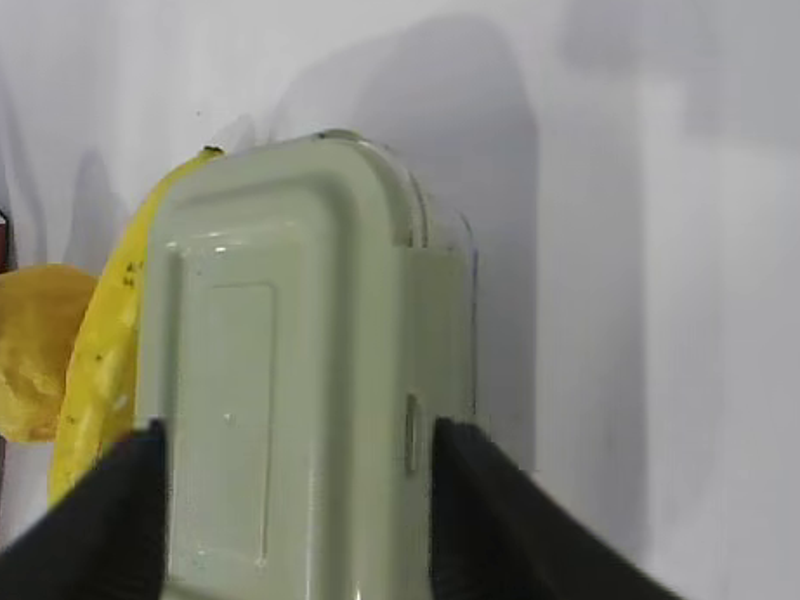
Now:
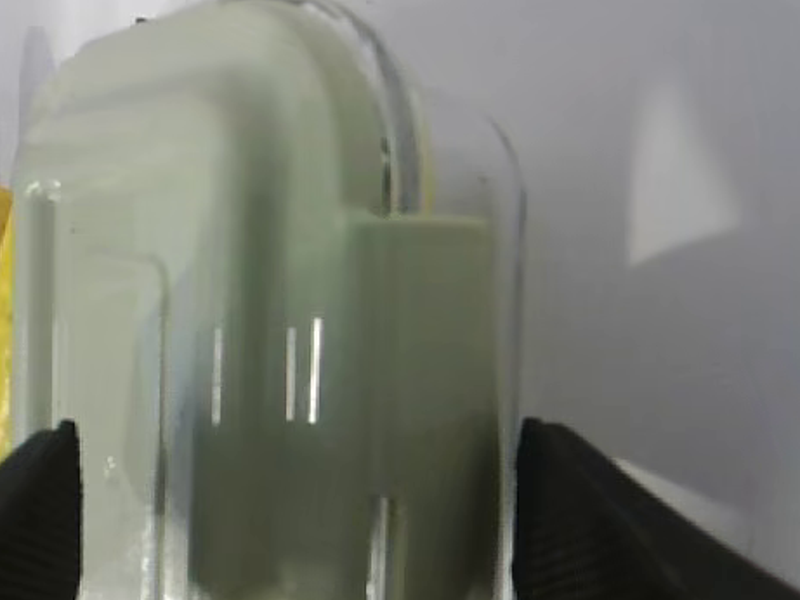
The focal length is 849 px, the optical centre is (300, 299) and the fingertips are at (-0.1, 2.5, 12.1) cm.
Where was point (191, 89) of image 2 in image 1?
[296, 186]
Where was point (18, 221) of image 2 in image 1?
[153, 271]
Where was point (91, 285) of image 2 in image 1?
[215, 305]
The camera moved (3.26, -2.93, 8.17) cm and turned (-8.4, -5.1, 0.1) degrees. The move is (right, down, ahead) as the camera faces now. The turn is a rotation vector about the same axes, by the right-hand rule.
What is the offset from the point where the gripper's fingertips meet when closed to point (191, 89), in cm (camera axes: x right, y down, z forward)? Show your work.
Same point in image 1: (296, 186)
Lens distortion: small
Corrected for the turn = (296, 186) rotated by (8.4, 5.1, -0.1) degrees = (373, 55)
Disparity in x = 373 - 191 = 182 px
Pixels from centre = 373 - 300 = 73 px
Depth = (focal length * move right - pixels from centre * move ahead) / disparity = (849 * 3.26 - 73 * 8.17) / 182 = (2767.74 - 596.41) / 182 = 2171.33 / 182 = 11.9 cm
Right of the camera = (x - centre x) * depth / focal length = (191 - 300) * 11.9 / 849 = -1.5 cm
Down from the camera = (y - centre y) * depth / focal length = (89 - 299) * 11.9 / 849 = -2.9 cm
Offset = (right, down, depth) - fingertips = (-1.5, -2.9, 11.9) - (-0.1, 2.5, 12.1) = (-1.4, -5.4, -0.2) cm
Between the fingers? no
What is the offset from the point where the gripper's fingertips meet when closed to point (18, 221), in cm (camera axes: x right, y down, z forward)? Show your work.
Same point in image 1: (153, 271)
Lens distortion: small
Corrected for the turn = (153, 271) rotated by (8.4, 5.1, -0.1) degrees = (228, 146)
Disparity in x = 228 - 18 = 210 px
Pixels from centre = 228 - 300 = -72 px
Depth = (focal length * move right - pixels from centre * move ahead) / disparity = (849 * 3.26 - (-72) * 8.17) / 210 = (2767.74 - (-588.24)) / 210 = 3355.98 / 210 = 16.0 cm
Right of the camera = (x - centre x) * depth / focal length = (18 - 300) * 16.0 / 849 = -5.3 cm
Down from the camera = (y - centre y) * depth / focal length = (221 - 299) * 16.0 / 849 = -1.5 cm
Offset = (right, down, depth) - fingertips = (-5.3, -1.5, 16.0) - (-0.1, 2.5, 12.1) = (-5.2, -4.0, 3.9) cm
Between the fingers? no
